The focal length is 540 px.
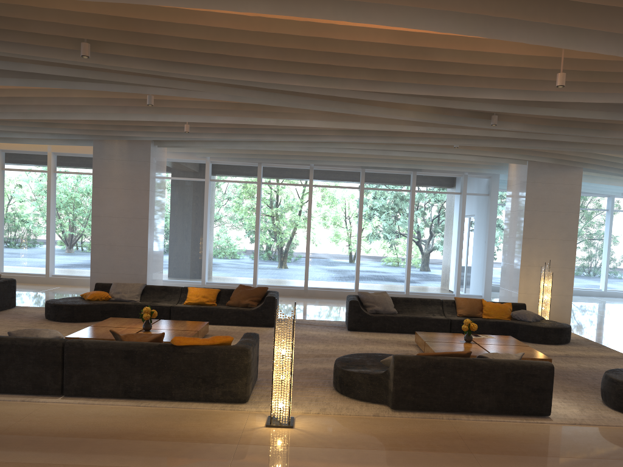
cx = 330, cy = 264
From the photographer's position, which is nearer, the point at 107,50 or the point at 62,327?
the point at 107,50

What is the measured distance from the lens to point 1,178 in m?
14.3

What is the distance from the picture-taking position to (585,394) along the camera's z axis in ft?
21.4

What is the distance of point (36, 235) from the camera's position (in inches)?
571

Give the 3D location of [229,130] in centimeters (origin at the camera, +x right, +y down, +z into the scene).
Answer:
(-192, -256, 1030)

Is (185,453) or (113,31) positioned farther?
(113,31)

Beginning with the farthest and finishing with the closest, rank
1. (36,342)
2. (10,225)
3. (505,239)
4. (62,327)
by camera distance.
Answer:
(10,225) > (505,239) > (62,327) > (36,342)

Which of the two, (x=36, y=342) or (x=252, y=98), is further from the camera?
(x=252, y=98)

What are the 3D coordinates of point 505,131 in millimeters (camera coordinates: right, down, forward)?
(2871, -2174, 8816)

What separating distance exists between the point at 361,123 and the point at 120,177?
5953mm

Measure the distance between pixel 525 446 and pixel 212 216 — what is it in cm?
1131

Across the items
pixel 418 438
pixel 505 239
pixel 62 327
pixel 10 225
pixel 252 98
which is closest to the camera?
pixel 418 438

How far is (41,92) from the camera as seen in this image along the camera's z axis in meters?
8.72

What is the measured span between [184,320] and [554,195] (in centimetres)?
841

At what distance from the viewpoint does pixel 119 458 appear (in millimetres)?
4168

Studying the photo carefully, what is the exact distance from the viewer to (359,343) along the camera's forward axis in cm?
879

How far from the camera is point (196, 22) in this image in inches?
213

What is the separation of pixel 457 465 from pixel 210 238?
447 inches

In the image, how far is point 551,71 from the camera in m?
6.12

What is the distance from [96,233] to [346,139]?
237 inches

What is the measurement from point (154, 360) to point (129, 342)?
329 millimetres

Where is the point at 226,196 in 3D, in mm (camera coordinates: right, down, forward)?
(-2810, -1833, 14556)

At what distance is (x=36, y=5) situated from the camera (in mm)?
5170
